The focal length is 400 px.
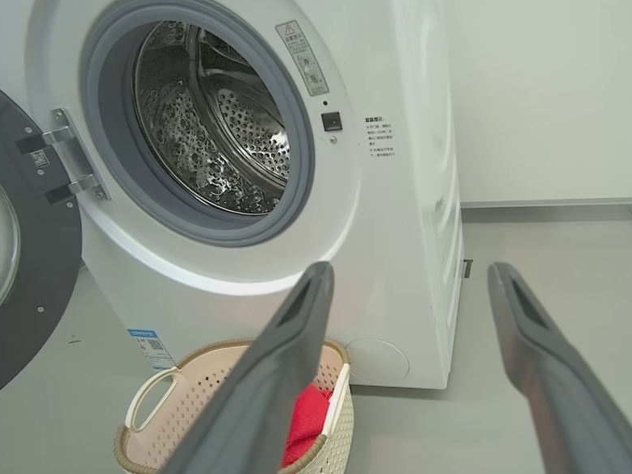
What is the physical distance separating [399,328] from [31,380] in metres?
0.79

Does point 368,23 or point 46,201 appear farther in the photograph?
point 46,201

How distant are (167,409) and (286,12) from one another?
0.50 metres

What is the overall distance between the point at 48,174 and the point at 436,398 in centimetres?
59.5

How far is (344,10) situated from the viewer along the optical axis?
0.37 metres

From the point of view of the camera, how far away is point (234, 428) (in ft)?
0.21

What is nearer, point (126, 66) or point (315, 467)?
point (315, 467)

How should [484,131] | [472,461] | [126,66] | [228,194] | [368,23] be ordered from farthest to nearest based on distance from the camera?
[484,131] > [228,194] > [126,66] > [472,461] > [368,23]

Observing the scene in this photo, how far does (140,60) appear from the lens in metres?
0.55

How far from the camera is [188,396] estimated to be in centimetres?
59.0

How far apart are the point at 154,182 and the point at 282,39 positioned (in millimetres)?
302

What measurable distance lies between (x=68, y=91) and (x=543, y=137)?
0.86 meters

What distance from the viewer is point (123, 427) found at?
489mm

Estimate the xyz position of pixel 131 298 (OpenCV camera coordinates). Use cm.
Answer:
(-28.1, 9.6, 66.7)

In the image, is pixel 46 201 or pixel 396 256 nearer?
pixel 396 256

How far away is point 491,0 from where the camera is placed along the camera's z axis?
774mm

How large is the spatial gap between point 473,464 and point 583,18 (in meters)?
0.83

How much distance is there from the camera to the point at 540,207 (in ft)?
3.33

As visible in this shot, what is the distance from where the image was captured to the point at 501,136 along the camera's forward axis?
877 mm

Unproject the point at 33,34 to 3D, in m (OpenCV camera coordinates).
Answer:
(-0.310, -0.223, 0.508)

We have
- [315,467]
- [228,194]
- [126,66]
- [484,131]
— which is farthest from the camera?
[484,131]

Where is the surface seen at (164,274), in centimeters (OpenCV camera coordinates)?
(-21.3, 5.4, 60.9)

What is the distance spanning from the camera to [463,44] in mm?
829
